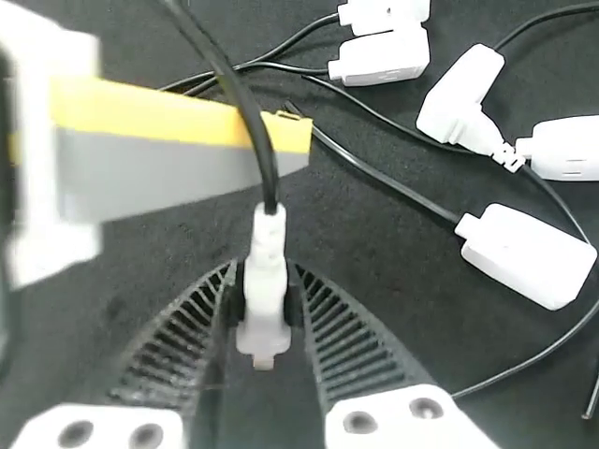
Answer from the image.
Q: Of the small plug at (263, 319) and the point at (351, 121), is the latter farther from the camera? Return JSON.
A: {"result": true}
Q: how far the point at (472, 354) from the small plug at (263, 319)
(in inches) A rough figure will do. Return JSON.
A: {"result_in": 5}
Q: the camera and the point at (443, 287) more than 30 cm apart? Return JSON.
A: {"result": false}
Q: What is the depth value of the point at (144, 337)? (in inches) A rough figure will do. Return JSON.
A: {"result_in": 4}
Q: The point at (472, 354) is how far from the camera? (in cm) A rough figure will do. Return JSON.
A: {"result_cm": 19}
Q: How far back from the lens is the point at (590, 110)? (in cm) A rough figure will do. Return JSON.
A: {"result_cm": 23}
